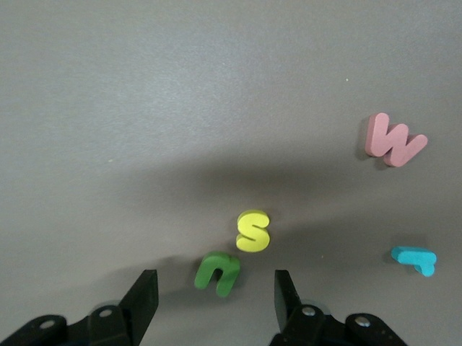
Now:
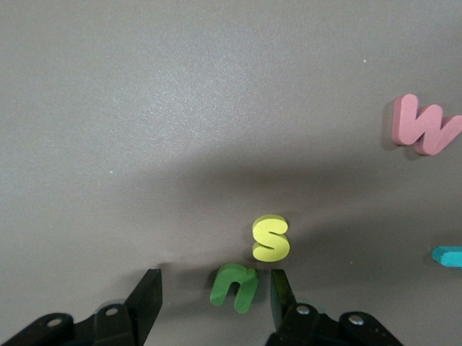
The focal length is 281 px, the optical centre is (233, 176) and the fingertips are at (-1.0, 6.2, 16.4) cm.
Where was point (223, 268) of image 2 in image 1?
[208, 256]
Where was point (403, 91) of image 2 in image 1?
[377, 109]
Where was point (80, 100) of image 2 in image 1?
[85, 92]
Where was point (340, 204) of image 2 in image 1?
[316, 204]
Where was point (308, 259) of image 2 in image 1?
[285, 252]
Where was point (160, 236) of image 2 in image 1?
[152, 224]
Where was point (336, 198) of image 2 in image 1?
[313, 199]
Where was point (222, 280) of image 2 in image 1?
[206, 266]
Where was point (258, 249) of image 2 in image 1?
[241, 239]
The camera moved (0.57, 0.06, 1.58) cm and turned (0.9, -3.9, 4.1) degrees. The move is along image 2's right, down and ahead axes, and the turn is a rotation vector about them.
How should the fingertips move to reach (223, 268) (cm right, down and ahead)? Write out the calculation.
Same point in image 1: (208, 256)
Lens distortion: small
Corrected for the turn = (208, 256) rotated by (-0.9, 3.9, -4.1) degrees = (233, 261)
Parallax in x = 233 - 223 = 10 px
Pixels from centre = 233 - 233 = 0 px
Depth = (focal length * move right - pixels from centre * move ahead) / parallax = (281 * 0.57 - 0 * 1.58) / 10 = (160.17 - 0) / 10 = 160.17 / 10 = 16.0 cm
Right of the camera = (x - centre x) * depth / focal length = (223 - 233) * 16.0 / 281 = -0.6 cm
Down from the camera = (y - centre y) * depth / focal length = (268 - 176) * 16.0 / 281 = 5.2 cm
From the fingertips = (right, down, depth) - fingertips = (-0.6, 5.2, 16.0) - (-1.0, 6.2, 16.4) = (0.4, -1.0, -0.4) cm
Is that point where the fingertips would close? yes
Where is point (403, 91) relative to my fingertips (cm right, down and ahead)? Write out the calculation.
Same point in image 1: (377, 109)
Lens distortion: small
Corrected for the turn = (377, 109) rotated by (-0.9, 3.9, -4.1) degrees = (396, 100)
Parallax in y = 100 - 91 = 9 px, too small to triangulate
Estimated depth ~ 14.8 cm
Right of the camera = (x - centre x) * depth / focal length = (403 - 233) * 14.8 / 281 = 9.0 cm
Down from the camera = (y - centre y) * depth / focal length = (91 - 176) * 14.8 / 281 = -4.5 cm
From the fingertips = (right, down, depth) - fingertips = (9.0, -4.5, 14.8) - (-1.0, 6.2, 16.4) = (10.0, -10.7, -1.6) cm
Is that point where the fingertips would close? no
